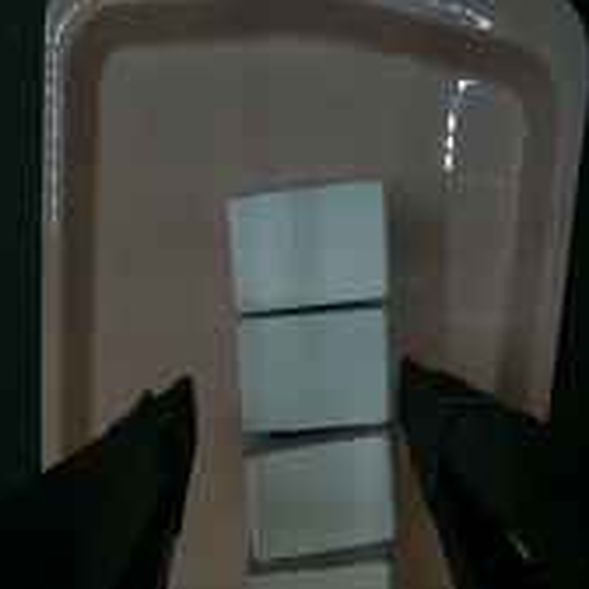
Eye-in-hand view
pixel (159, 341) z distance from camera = 18.0 cm
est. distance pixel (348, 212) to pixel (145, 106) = 7.9 cm
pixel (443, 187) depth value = 17.1 cm
